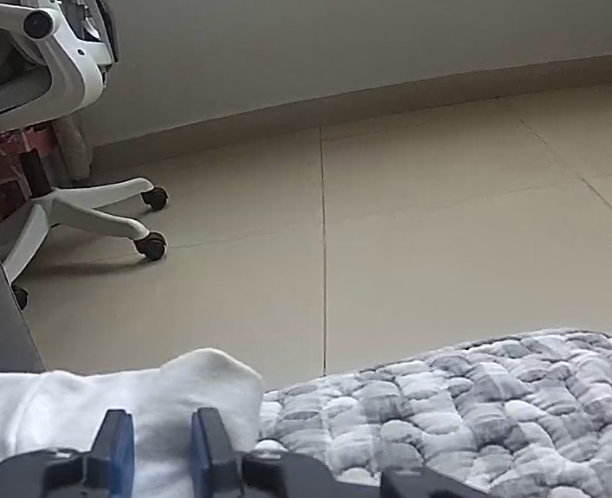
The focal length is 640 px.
Q: Relative to the camera, is pixel column 47, row 316 farther off than pixel column 256, row 28?
A: Nope
Q: nearer the camera? pixel column 448, row 269 or pixel column 419, row 216
A: Pixel column 448, row 269
Q: At what distance from the camera does pixel column 180, row 33 appear? Measure in meters.
A: 1.94 m
Q: Which is at less depth: pixel column 459, row 154 or pixel column 248, row 331?
A: Pixel column 248, row 331
